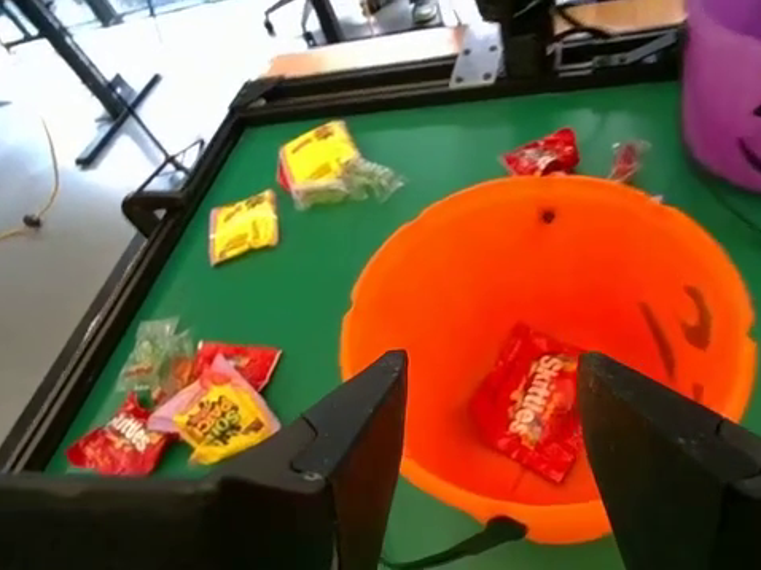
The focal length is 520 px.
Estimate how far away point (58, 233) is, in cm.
222.2
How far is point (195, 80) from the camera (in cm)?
278.8
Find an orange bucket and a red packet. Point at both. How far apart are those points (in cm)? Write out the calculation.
Orange bucket: at (390, 269), depth ~ 27.9 cm
Red packet: at (532, 402), depth ~ 33.0 cm
Offset in the image plane ~ 12.0 cm
Depth offset = 33.0 - 27.9 = 5.1 cm
Straight-line distance = sqrt(offset in the image plane**2 + depth offset**2) = sqrt(12.0**2 + 5.1**2) = 13.0 cm
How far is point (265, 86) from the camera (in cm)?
67.4
